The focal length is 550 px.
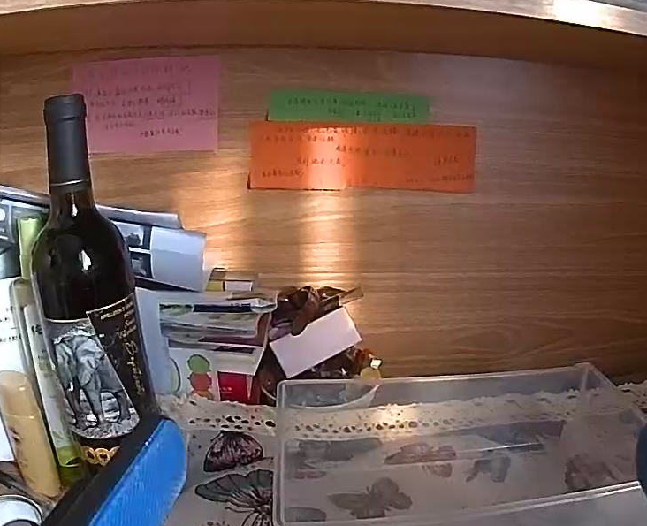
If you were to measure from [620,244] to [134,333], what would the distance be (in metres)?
0.469

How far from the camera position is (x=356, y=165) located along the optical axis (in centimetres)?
48.5

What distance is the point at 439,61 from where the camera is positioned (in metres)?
0.458

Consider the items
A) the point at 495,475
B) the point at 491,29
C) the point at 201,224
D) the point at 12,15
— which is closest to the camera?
the point at 12,15

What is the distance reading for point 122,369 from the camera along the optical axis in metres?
0.331

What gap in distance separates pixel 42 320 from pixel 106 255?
6.1 cm

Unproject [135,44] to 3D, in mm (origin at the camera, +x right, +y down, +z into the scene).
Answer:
(-167, -184, 421)

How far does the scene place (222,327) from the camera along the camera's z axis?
15.65 inches

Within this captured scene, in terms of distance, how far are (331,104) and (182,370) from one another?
258 mm

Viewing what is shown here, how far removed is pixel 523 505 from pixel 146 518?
8.91 inches

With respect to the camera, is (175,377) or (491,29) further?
(175,377)

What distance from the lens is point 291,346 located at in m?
0.448

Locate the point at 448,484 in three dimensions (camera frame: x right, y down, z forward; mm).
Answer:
(90, 168, 380)

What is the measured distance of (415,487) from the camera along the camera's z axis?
377 millimetres

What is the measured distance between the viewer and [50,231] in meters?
0.311

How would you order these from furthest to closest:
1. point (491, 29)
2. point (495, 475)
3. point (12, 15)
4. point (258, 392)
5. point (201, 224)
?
1. point (201, 224)
2. point (258, 392)
3. point (495, 475)
4. point (491, 29)
5. point (12, 15)

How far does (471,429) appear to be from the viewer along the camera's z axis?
44.9 cm

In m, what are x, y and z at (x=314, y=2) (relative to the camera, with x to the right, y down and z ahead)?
(-0.009, -0.133, 0.257)

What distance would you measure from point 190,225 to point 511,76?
329 mm

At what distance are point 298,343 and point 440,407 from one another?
5.42 inches

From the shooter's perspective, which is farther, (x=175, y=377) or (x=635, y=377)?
(x=635, y=377)

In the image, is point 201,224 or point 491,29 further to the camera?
point 201,224

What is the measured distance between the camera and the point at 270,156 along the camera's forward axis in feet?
1.577
